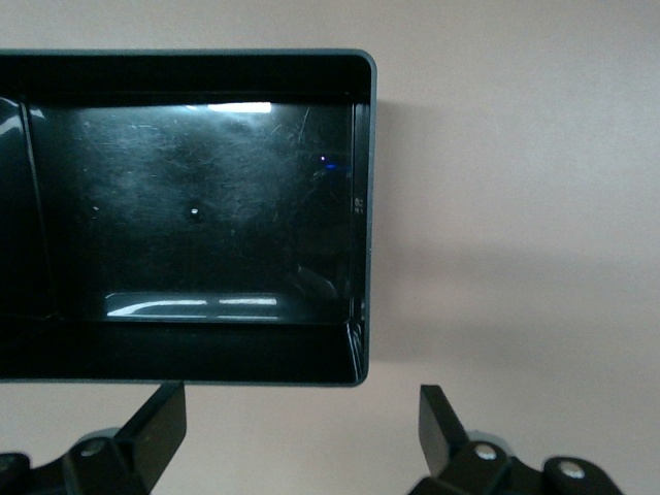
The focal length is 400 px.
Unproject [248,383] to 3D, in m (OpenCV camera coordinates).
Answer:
(-0.066, 0.104, 0.310)

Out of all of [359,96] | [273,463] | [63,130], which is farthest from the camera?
[273,463]

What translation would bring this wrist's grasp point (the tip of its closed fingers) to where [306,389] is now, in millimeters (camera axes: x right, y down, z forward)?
(-16, 87, 254)

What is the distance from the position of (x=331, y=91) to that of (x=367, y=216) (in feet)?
0.46

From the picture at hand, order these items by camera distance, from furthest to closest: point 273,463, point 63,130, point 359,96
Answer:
point 273,463
point 63,130
point 359,96

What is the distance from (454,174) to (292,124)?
15.6 cm

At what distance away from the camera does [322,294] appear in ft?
1.29

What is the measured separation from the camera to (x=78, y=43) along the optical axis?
35.3 centimetres

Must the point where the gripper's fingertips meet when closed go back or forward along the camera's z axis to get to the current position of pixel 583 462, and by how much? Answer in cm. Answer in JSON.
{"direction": "back", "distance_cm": 6.7}

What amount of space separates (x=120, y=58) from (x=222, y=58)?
70 mm

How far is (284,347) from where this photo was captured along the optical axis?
0.36m

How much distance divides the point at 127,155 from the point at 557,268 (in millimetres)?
425

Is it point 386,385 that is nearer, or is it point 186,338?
point 186,338

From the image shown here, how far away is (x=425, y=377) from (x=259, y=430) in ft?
0.61

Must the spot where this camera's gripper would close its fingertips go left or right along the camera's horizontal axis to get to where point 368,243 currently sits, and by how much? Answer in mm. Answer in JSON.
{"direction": "right", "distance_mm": 36}

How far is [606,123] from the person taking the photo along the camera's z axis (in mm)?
359

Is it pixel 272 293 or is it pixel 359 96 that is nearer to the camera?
pixel 359 96

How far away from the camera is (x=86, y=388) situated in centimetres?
42.3

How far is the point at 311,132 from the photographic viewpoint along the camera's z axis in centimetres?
36.3

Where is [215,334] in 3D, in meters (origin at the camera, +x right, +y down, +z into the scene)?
(-0.113, 0.083, 0.384)

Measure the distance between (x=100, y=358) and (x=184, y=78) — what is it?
244mm

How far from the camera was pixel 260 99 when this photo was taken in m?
0.36

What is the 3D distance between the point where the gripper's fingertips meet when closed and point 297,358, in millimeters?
184

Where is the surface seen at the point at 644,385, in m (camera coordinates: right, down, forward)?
(0.324, 0.142, 0.412)

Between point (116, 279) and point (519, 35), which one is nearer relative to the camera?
point (519, 35)

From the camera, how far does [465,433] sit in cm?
11.7

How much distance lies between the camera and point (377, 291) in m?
0.40
